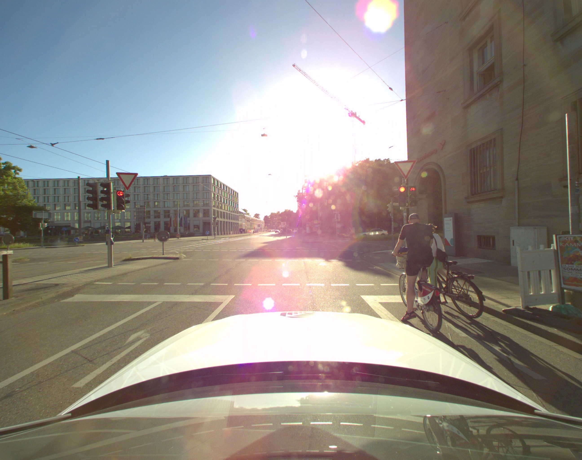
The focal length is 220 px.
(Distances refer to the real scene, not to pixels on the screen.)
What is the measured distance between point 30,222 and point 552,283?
2351 inches

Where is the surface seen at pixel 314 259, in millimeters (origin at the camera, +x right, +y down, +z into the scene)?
(1019, 1595, 11260)

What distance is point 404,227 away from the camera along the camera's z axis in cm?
385

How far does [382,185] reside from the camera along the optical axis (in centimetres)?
4257

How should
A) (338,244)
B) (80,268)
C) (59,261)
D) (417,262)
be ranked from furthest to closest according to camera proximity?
(338,244) → (59,261) → (80,268) → (417,262)

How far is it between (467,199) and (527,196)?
2.29 meters

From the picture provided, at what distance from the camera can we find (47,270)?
906 centimetres

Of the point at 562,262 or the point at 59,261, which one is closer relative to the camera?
the point at 562,262

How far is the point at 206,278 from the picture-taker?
709cm

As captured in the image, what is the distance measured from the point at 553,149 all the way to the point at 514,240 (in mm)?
2790

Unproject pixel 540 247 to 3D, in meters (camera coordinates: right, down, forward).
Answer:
(4.14, 0.31, 3.68)

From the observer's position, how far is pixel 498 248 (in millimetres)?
8106

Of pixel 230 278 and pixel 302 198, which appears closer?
pixel 230 278

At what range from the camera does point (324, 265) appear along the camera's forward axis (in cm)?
956

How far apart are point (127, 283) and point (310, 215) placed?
4071 centimetres

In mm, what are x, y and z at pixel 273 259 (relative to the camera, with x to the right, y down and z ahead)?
(-1152, 1617, 11795)

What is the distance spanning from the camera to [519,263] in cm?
366

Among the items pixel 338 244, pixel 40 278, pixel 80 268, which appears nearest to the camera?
pixel 40 278

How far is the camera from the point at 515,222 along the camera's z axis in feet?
24.2

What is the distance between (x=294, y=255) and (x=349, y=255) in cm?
339

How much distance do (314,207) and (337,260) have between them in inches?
1396

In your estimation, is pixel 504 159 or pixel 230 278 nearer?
pixel 230 278

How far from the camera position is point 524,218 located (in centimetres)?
710
